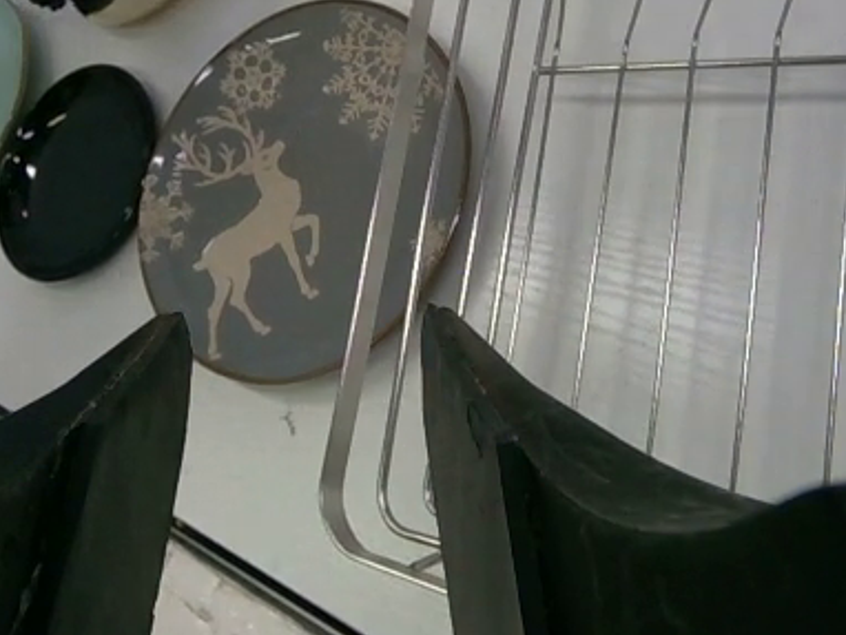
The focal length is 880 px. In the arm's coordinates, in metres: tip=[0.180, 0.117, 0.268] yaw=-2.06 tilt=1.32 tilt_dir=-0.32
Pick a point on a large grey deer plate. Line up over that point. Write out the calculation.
Large grey deer plate: at (260, 182)
Spot straight below the gripper: (674, 458)
Gap right in the image: about -0.199 m
Gap up in the image: about 0.164 m
Image right, in the arm's axes = (cos(yaw), sin(yaw)) = (cos(-2.06), sin(-2.06)) = (-0.470, -0.883)
Image up, in the arm's axes = (-sin(yaw), cos(yaw)) = (0.883, -0.470)
Move = gap right * image right + gap up * image up = -0.199 * (-0.470, -0.883) + 0.164 * (0.883, -0.470) = (0.238, 0.099) m
Target = tip + move = (0.180, 0.117) + (0.238, 0.099) = (0.418, 0.216) m
Distance to move = sqrt(0.238^2 + 0.099^2) = 0.258 m
Already lined up (within 0.02 m)? 0.258 >= 0.02, so no
